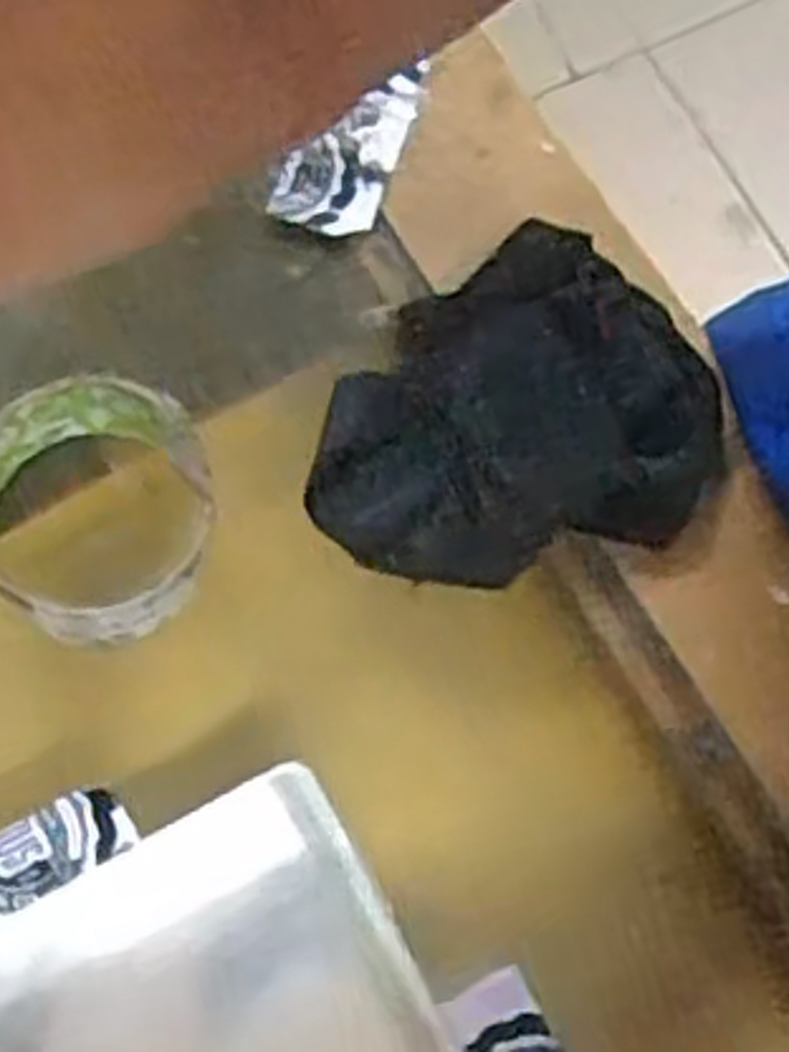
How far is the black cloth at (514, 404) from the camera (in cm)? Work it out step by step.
Opposite edges: (321, 428), (725, 428)
True size ≈ 13.9 cm
Size in pixels = 725 - 321 = 404 px
Focal length ≈ 1500 px
Distance = focal length · true size / size in pixels = 1500 · 13.9 / 404 = 51.6 cm
